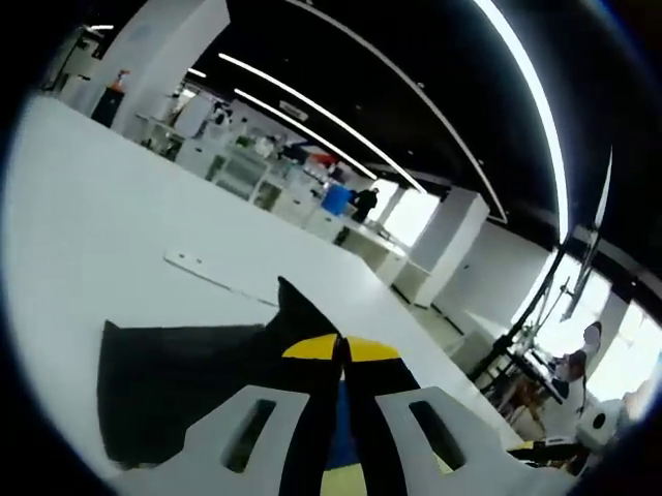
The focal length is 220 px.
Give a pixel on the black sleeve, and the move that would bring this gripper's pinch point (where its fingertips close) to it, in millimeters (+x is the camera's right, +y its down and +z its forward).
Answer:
(176, 381), offset (-148, 77, 3)

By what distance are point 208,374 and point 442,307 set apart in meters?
5.244

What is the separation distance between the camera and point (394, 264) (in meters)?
3.056

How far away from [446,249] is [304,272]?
3.995 metres

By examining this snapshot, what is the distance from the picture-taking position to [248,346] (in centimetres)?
23.2

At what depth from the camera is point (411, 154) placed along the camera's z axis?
4.495 meters

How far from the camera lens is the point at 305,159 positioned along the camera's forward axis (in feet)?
17.683

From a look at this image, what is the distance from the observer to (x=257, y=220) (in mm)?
695

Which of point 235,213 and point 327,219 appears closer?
point 235,213

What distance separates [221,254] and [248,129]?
6.375 metres

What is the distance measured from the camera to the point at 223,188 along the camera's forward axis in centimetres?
185.8

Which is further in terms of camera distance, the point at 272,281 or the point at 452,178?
the point at 452,178

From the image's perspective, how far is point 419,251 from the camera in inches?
174.07

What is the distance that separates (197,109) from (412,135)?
3.596 m

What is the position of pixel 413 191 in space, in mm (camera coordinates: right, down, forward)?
(2014, -1419, 5730)

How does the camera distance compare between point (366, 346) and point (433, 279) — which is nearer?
point (366, 346)

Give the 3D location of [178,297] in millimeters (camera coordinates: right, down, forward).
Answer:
(-213, 71, 225)

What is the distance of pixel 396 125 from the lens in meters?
3.647
